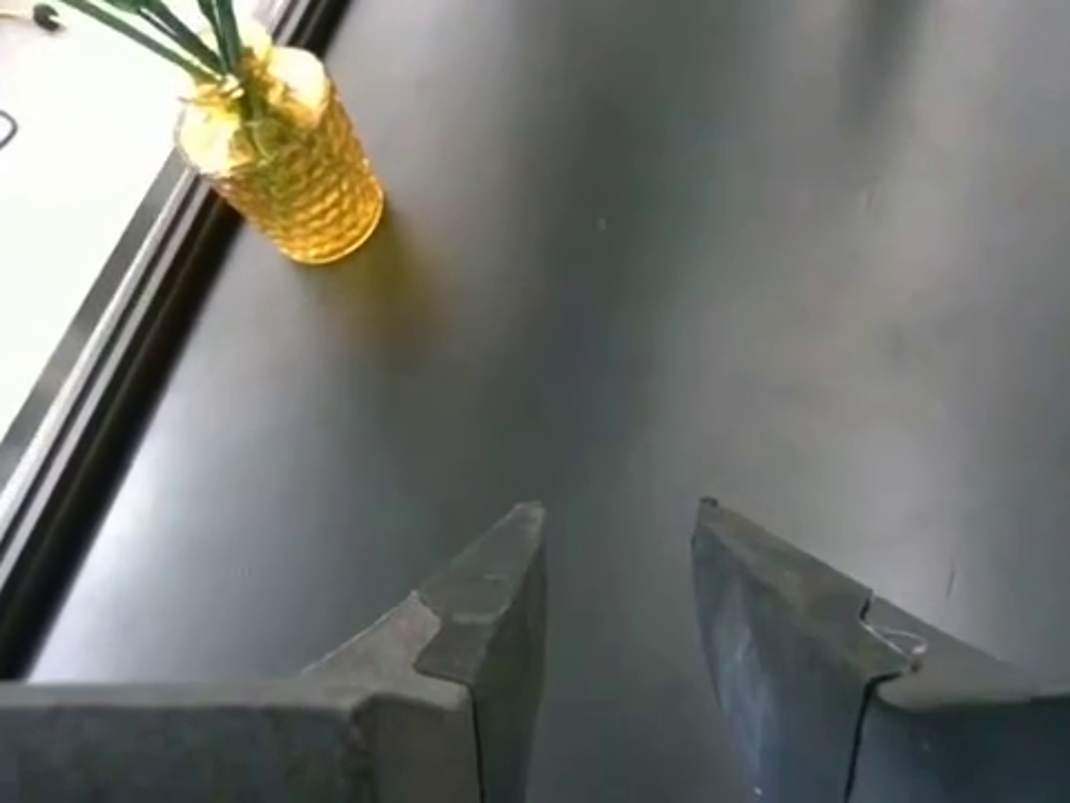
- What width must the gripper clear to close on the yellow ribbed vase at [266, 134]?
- ~3.6 in
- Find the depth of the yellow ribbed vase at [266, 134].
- ~11.8 in
